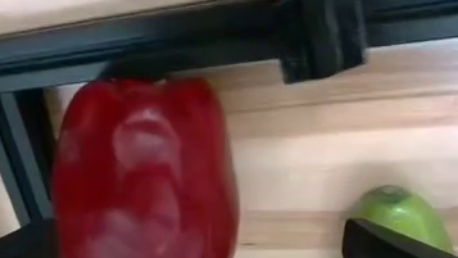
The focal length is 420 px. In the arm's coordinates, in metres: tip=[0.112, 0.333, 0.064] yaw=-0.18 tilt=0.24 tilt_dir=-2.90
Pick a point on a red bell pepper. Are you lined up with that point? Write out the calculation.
Red bell pepper: pixel (145, 195)
Spot straight below the gripper: (216, 201)
Offset right in the picture: about -0.020 m
Offset up in the picture: about 0.004 m
Picture right, in the arm's axes = (cos(yaw), sin(yaw)) = (cos(-0.18), sin(-0.18)) = (0.984, -0.179)
Picture up, in the arm's axes = (-sin(yaw), cos(yaw)) = (0.179, 0.984)
Move = offset right * picture right + offset up * picture up = -0.020 * (0.984, -0.179) + 0.004 * (0.179, 0.984) = (-0.019, 0.008) m
Target = tip + move = (0.112, 0.333) + (-0.019, 0.008) = (0.093, 0.341) m
Distance to move = sqrt((-0.019)^2 + 0.008^2) = 0.021 m
Lined up (within 0.02 m)? 0.021 >= 0.02, so no
